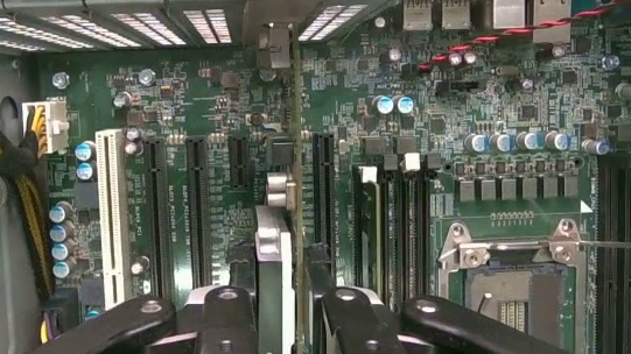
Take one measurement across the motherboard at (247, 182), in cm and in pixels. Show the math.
Physical size: about 27.5 cm
Edge pixels: (49, 180), (598, 186)
Apparent size = sqrt((598 - 49)^2 + (186 - 180)^2) = 549 px
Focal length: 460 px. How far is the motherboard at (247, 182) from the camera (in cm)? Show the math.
Depth = focal length * physical size / apparent size = 460 * 27.5 / 549 = 23.0 cm
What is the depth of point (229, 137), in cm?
22.4
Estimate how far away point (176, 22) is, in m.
0.148
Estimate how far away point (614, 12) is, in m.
0.222
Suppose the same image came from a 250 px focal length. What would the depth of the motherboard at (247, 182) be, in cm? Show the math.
Depth = focal length * physical size / apparent size = 250 * 27.5 / 549 = 12.5 cm
